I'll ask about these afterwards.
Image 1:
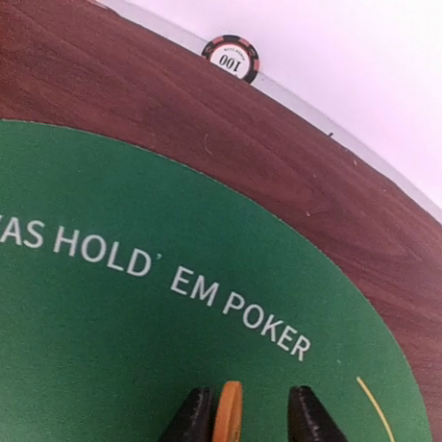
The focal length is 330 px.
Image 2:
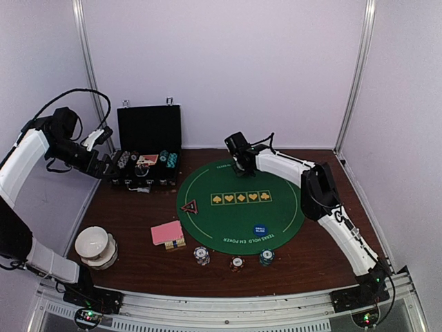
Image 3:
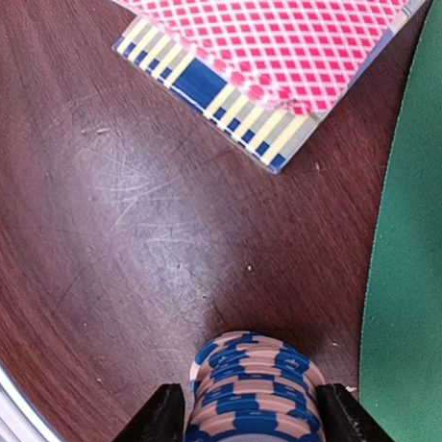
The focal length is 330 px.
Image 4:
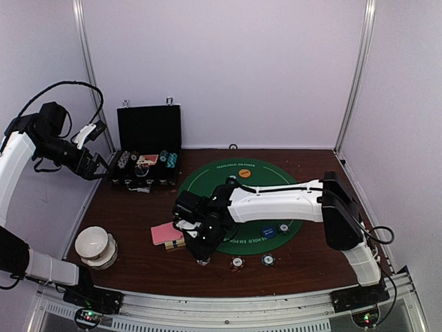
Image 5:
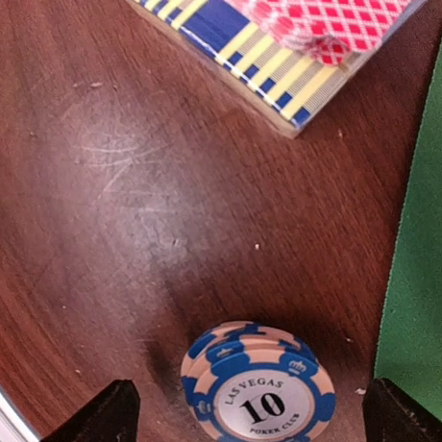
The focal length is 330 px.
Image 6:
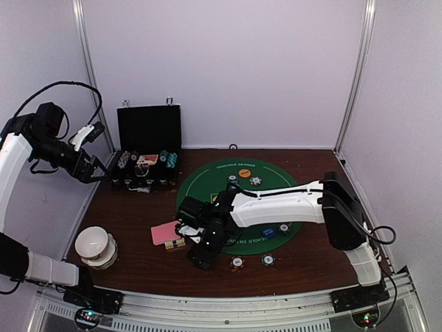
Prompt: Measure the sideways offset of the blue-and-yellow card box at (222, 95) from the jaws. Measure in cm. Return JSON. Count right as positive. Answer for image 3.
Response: {"right_cm": -0.8}

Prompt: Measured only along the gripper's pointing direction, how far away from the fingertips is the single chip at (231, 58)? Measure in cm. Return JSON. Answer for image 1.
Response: {"estimate_cm": 15.6}

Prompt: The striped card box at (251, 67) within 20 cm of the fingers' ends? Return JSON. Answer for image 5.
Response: {"estimate": true}

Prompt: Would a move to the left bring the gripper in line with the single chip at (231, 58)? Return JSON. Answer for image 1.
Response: {"estimate": true}

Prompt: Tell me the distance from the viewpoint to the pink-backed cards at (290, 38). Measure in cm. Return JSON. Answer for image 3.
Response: {"estimate_cm": 6.5}

